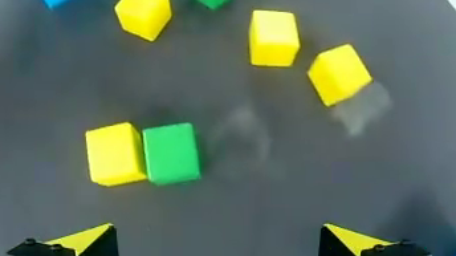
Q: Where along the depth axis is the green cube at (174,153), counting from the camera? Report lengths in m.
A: roughly 0.154 meters
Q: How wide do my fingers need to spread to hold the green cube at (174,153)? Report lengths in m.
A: roughly 0.030 meters
